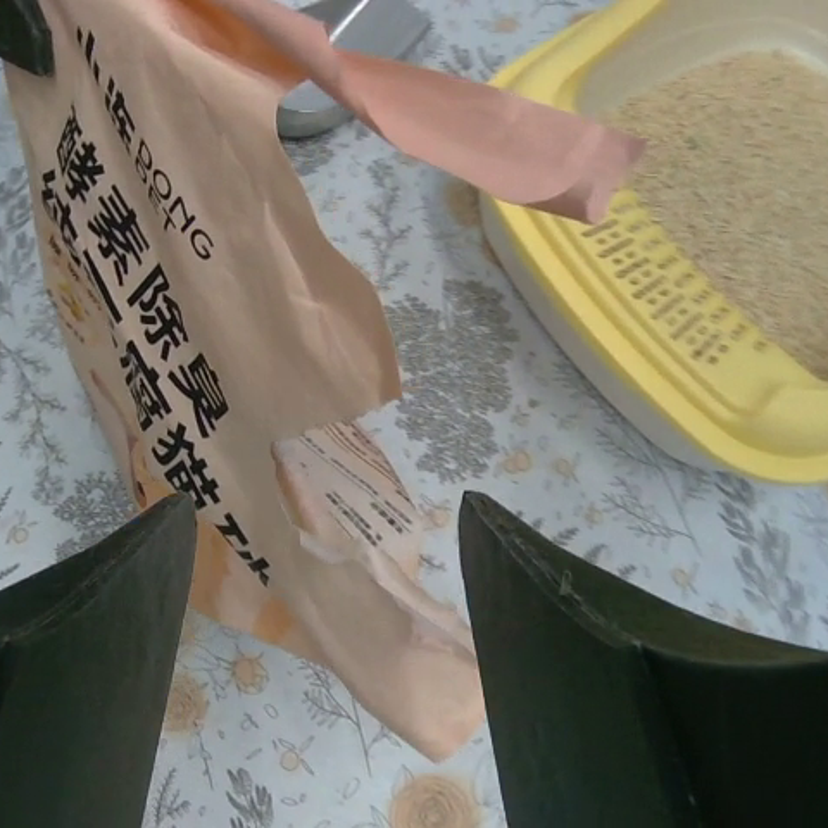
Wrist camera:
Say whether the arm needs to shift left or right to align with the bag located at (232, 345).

Left

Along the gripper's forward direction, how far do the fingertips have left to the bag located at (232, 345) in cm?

Roughly 4.1 cm

